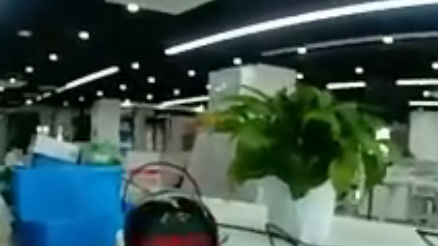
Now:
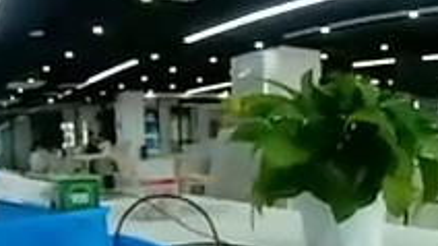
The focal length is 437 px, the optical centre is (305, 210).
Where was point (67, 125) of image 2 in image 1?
[42, 127]
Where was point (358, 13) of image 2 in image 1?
[334, 36]
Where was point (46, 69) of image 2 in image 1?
[29, 70]
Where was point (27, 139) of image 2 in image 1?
[3, 139]
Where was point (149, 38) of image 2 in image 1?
[132, 47]
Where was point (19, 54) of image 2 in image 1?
[5, 53]
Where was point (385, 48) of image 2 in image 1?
[359, 71]
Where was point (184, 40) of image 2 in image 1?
[166, 51]
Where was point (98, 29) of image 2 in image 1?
[84, 35]
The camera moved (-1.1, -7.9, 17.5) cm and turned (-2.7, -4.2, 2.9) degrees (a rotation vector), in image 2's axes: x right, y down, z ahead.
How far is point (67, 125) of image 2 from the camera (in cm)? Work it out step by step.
Match in image 1: (42, 127)
Lens distortion: too large to triangulate
Depth ~ 525.1 cm
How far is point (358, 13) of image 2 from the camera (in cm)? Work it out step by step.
Match in image 1: (334, 36)
Lens distortion: too large to triangulate
Depth ~ 471.9 cm
